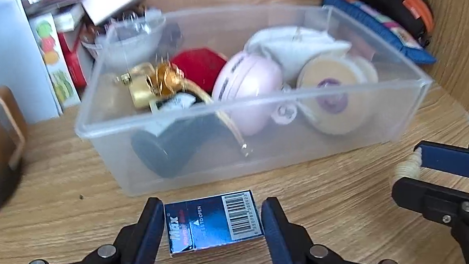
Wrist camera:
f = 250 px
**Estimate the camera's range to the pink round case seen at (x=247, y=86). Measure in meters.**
0.165 meters

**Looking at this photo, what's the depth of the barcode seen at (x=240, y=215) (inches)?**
4.6 inches

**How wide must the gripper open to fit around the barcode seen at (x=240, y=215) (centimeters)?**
1.5 centimeters

